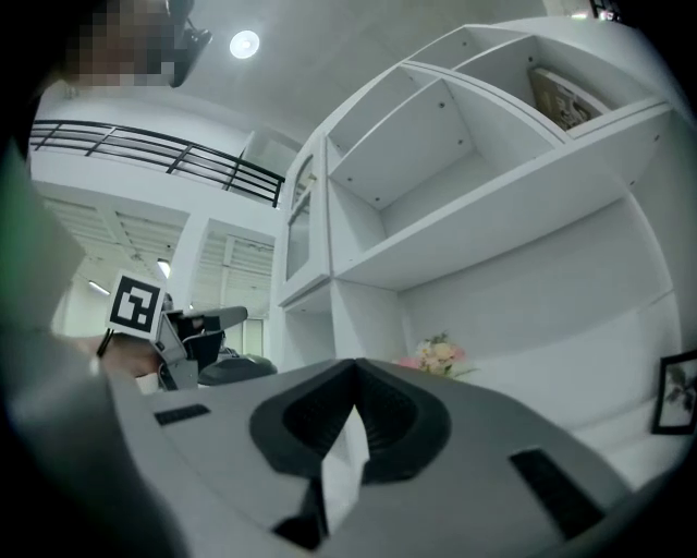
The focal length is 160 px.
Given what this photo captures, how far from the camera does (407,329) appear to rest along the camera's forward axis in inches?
17.19

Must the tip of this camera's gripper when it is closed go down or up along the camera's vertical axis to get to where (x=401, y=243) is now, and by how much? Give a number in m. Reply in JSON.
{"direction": "up", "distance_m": 0.102}

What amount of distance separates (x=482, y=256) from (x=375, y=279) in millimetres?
241

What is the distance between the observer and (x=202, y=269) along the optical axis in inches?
96.50

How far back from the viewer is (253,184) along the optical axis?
6.783 ft

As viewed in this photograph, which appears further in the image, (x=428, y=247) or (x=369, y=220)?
(x=369, y=220)

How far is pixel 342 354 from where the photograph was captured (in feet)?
0.937

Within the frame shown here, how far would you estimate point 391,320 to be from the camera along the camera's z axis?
410mm

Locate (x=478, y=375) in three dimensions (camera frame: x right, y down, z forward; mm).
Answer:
(281, 221, 285)

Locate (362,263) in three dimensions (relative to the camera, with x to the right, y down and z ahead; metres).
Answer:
(0.014, -0.025, 0.279)

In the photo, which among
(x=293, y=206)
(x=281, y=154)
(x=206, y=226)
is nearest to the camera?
(x=293, y=206)

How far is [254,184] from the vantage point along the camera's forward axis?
6.818 ft

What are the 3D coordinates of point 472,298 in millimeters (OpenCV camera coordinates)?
(276, 48, 335)

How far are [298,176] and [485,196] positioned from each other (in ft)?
2.491

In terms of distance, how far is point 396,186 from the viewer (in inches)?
19.57

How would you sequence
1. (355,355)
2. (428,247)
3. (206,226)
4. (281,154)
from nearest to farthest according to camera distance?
(428,247)
(355,355)
(206,226)
(281,154)

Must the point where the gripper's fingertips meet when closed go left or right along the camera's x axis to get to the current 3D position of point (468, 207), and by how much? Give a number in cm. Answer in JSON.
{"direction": "right", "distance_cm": 14.4}

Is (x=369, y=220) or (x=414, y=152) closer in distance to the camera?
(x=414, y=152)

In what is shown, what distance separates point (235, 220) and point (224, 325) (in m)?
1.912

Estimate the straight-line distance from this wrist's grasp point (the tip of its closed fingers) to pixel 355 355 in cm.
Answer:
21.3

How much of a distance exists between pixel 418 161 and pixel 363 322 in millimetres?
473

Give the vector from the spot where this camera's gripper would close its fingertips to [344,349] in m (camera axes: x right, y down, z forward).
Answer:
(-0.010, 0.080, 0.184)

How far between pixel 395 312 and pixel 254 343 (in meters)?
6.884

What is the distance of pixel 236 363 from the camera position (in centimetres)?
65.5

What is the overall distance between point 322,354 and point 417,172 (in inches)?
26.64

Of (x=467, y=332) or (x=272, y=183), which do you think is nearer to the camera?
(x=467, y=332)

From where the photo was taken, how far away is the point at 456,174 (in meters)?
0.393
